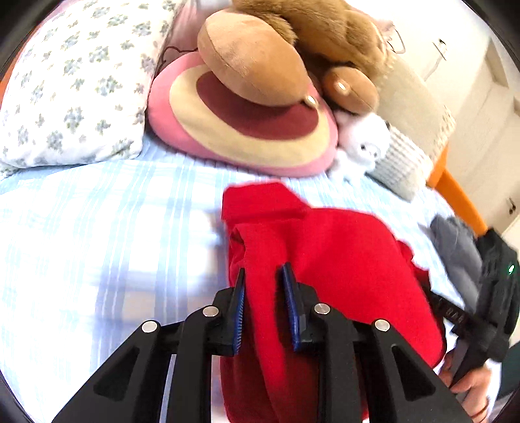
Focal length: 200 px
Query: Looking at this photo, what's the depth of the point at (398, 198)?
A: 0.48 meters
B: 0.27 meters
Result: A: 0.48 meters
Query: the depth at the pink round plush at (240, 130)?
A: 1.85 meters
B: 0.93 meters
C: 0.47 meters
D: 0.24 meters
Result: D: 0.24 meters
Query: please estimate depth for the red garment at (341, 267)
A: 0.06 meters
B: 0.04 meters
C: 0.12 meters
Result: C: 0.12 meters
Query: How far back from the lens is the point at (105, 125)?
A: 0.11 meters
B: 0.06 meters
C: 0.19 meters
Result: C: 0.19 meters
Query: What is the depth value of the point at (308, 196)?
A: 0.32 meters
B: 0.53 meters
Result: A: 0.32 meters
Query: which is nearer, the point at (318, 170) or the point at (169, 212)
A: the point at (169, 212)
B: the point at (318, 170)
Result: A: the point at (169, 212)
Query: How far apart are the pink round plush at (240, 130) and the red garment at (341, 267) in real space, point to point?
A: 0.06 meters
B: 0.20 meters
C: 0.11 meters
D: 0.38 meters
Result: B: 0.20 meters
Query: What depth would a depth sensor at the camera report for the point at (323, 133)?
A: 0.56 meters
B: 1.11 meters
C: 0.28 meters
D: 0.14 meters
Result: C: 0.28 meters
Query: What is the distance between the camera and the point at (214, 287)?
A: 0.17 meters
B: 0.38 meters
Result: A: 0.17 meters
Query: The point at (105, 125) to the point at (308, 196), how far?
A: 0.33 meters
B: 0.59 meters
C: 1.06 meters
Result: A: 0.33 meters
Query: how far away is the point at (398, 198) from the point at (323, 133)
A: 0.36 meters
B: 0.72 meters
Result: A: 0.36 meters
